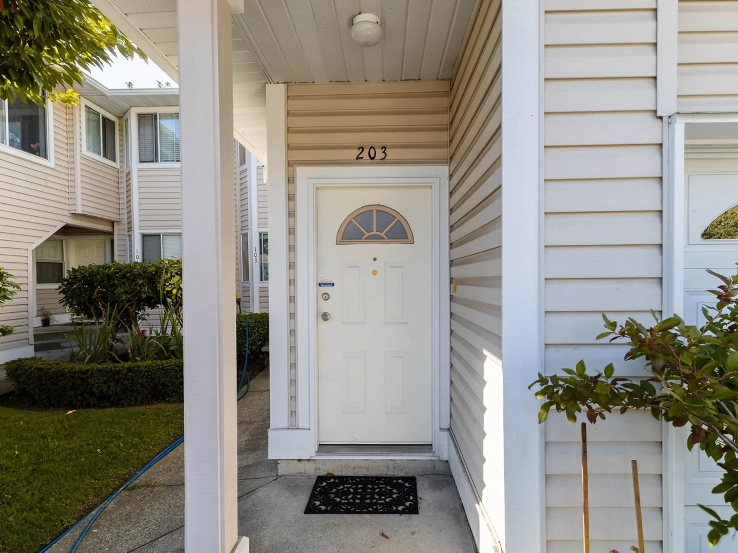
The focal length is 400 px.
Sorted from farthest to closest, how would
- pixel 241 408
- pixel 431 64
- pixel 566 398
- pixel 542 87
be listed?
pixel 241 408, pixel 431 64, pixel 542 87, pixel 566 398

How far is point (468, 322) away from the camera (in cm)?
213

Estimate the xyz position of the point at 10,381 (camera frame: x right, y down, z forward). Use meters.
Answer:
(-4.27, 1.27, 4.75)

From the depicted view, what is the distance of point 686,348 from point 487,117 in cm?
114

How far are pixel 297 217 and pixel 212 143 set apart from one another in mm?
1345

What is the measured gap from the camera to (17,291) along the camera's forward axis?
582cm

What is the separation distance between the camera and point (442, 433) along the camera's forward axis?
2647mm

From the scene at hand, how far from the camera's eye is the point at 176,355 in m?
4.89

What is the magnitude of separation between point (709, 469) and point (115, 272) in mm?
6321

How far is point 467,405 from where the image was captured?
2.13 metres

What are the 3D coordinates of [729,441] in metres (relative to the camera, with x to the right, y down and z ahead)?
(0.95, 0.44, 1.05)

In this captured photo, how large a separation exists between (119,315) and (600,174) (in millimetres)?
5883

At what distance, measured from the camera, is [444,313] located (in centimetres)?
271

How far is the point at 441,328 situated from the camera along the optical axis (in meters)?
2.71

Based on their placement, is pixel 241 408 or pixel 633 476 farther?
pixel 241 408

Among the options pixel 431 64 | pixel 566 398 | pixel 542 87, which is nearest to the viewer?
pixel 566 398

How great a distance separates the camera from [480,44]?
1875 mm

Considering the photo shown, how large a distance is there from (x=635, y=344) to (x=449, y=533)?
4.63 feet

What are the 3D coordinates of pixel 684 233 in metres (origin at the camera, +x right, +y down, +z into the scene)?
(1.20, -0.16, 1.54)

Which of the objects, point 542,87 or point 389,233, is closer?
point 542,87

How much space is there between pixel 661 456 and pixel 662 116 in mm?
1240

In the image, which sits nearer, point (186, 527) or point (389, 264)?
point (186, 527)

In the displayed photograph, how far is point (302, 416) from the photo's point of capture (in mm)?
2702
